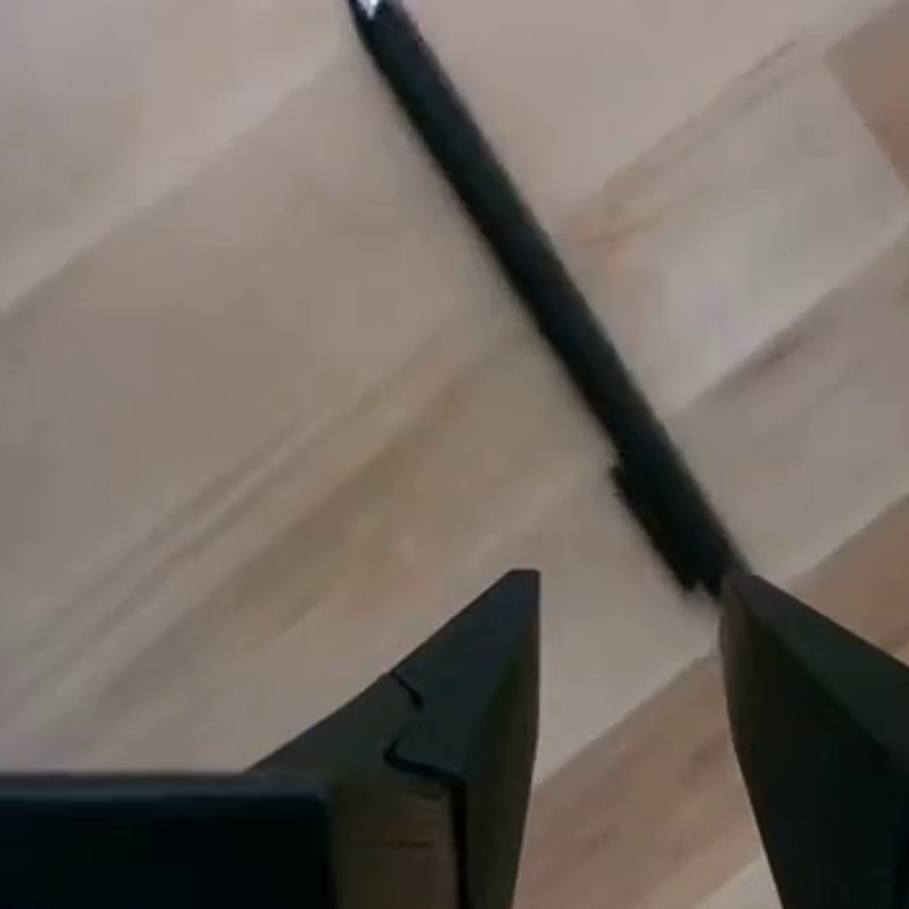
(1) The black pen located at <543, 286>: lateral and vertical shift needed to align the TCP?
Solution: left: 15 mm and up: 34 mm
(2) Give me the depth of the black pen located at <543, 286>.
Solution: 161 mm
